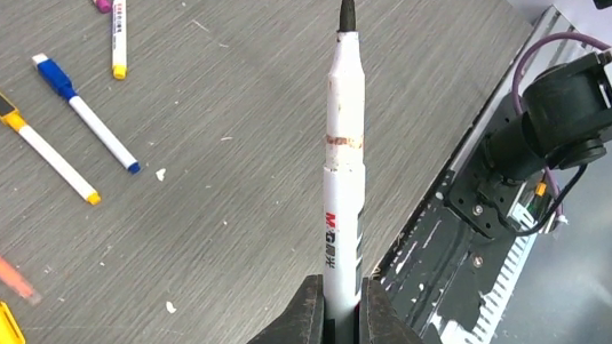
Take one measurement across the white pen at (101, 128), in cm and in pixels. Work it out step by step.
Real size ≈ 11.2 cm
Edges: (36, 55), (139, 170)
Apparent size = √((139 − 36)² + (170 − 55)²) = 154 px
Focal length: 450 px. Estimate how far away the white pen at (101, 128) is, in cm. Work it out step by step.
Distance from the camera = focal length × real size / apparent size = 450 × 11.2 / 154 = 32.7 cm
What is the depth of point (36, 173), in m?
0.32
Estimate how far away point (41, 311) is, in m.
0.30
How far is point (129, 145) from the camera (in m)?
0.35
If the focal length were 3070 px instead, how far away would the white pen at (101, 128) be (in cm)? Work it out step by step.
Distance from the camera = focal length × real size / apparent size = 3070 × 11.2 / 154 = 223.3 cm
